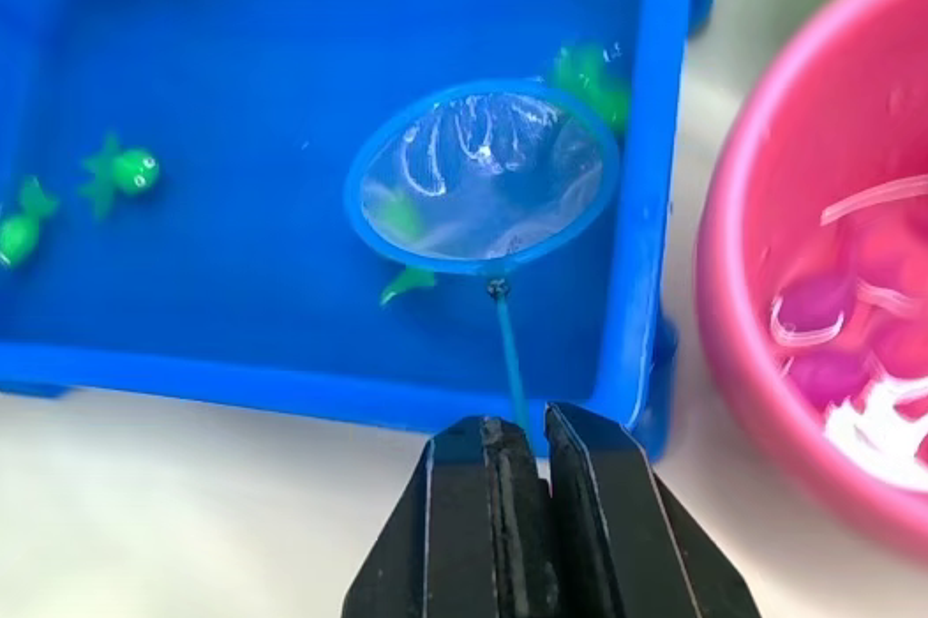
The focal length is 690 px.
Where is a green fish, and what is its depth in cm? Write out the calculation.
Location: (18, 232)
Opposite edges: (2, 262), (41, 191)
Span in the image = sqrt((41 - 2)^2 + (262 - 191)^2) = 81 px
Actual span: about 3.3 cm
Distance = focal length * actual span / span in the image = 690 * 3.3 / 81 = 28.1 cm
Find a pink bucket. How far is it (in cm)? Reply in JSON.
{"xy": [911, 94], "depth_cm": 16.3}
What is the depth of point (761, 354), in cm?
12.5
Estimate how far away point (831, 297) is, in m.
0.19
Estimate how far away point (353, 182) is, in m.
0.20
